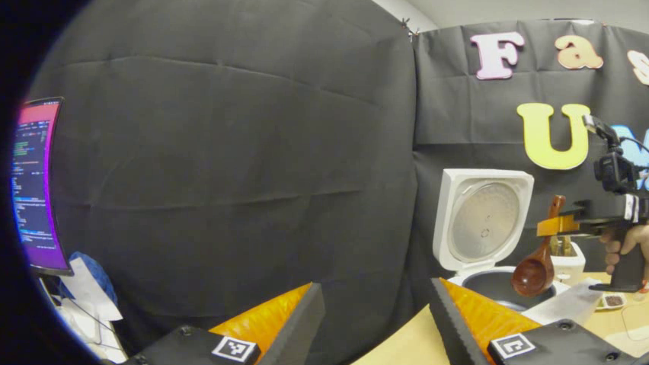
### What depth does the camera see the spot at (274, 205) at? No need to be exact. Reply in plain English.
Maybe 29 inches.

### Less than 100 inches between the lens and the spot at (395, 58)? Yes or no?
Yes.

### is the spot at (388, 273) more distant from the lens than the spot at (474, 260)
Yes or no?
Yes.

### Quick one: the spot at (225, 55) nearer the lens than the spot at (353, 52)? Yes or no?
Yes.

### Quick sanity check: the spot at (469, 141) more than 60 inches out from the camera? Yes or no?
No.

